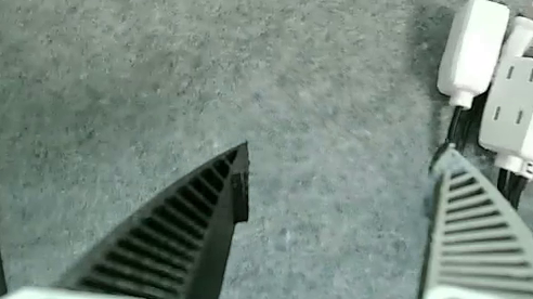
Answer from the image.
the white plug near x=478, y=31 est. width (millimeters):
26
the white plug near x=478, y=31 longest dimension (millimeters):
55
